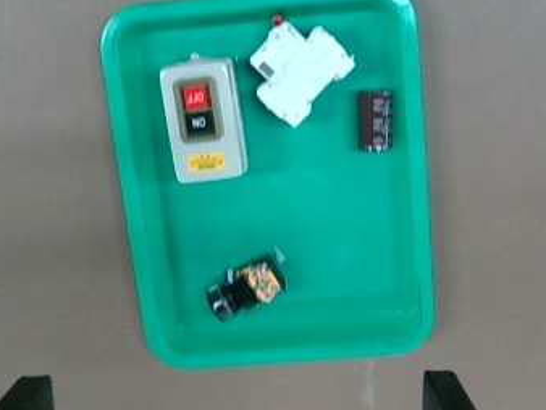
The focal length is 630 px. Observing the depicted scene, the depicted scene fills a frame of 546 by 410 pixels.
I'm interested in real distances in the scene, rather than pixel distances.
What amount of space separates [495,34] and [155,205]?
0.335 metres

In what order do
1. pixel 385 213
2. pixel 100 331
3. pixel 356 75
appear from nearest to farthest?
pixel 356 75 < pixel 385 213 < pixel 100 331

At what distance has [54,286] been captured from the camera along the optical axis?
613 mm

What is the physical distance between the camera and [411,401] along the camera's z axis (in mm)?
626

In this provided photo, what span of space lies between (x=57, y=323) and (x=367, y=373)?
306 mm

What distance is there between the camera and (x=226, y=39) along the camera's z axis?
20.95 inches

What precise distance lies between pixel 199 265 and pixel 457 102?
278 millimetres

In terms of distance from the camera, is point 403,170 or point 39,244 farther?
point 39,244

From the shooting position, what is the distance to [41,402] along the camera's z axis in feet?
0.488

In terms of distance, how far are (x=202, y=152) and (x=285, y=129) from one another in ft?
0.274

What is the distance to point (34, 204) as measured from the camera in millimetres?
590

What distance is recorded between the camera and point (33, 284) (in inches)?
24.17

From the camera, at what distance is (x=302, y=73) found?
1.663ft

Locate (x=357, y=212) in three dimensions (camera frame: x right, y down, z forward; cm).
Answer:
(7.7, 0.6, 57.2)

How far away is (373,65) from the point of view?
0.532 m

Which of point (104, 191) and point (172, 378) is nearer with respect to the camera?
point (104, 191)

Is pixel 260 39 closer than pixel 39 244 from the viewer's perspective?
Yes

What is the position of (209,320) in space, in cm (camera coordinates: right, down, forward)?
(-6.1, 10.9, 61.1)

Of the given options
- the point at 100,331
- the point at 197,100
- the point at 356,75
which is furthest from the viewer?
the point at 100,331

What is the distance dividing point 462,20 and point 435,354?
313 millimetres

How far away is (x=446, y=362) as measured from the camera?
0.612 m

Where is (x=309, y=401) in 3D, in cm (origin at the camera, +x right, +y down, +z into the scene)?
(3.6, 19.1, 63.2)

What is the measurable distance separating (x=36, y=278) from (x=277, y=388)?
256mm
